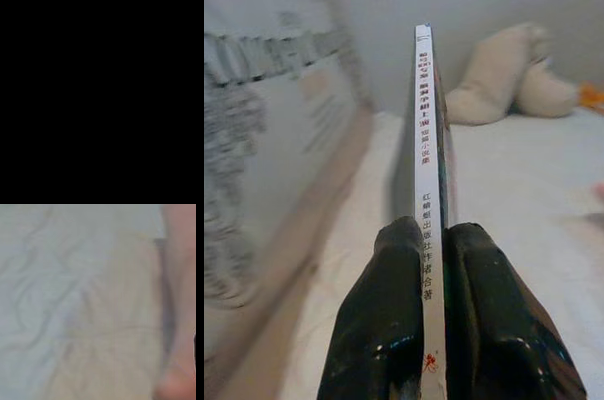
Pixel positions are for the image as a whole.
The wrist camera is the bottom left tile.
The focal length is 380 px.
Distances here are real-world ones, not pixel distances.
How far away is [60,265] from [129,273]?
0.088 meters

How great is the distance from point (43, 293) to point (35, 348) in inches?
3.66

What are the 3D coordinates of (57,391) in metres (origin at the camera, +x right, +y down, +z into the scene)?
(-0.035, 0.077, 0.329)

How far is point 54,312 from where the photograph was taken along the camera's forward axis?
1.350 feet

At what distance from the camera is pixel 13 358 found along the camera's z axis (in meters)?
0.350

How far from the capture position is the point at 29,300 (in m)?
0.424

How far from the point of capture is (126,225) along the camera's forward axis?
0.635 meters

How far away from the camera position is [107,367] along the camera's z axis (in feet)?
1.178

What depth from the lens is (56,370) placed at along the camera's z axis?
0.346 metres

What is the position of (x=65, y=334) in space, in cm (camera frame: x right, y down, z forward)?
(-3.4, 3.3, 38.5)

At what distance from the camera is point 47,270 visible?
0.483m

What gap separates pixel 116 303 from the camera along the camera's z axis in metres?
0.441

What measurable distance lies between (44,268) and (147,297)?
135mm

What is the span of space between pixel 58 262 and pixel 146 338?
17.2cm

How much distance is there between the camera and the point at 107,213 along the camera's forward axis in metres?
0.668

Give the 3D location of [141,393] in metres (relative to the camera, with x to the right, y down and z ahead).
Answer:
(0.036, 0.079, 0.342)
